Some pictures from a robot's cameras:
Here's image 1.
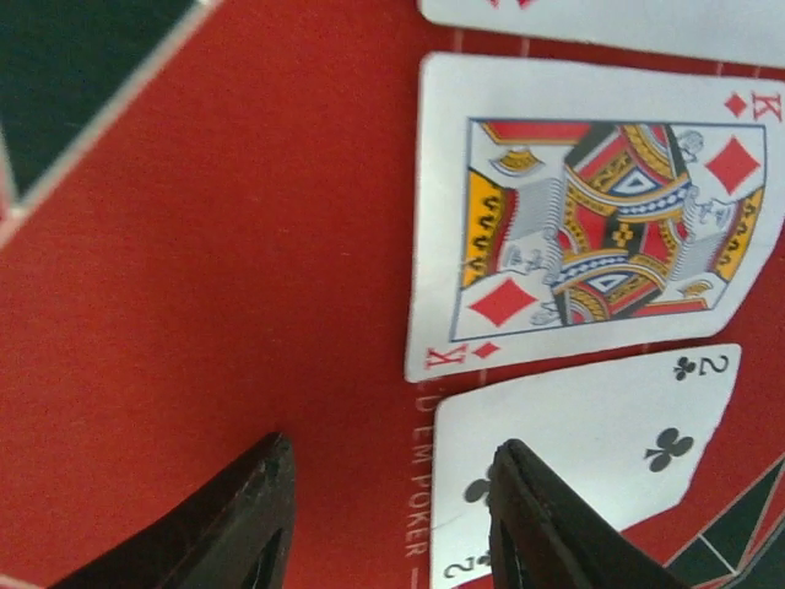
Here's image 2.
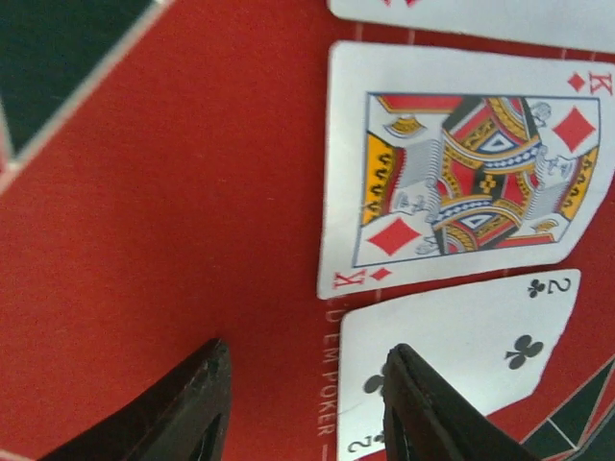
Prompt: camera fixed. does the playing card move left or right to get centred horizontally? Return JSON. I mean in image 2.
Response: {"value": "left"}

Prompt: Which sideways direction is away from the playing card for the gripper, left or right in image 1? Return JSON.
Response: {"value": "left"}

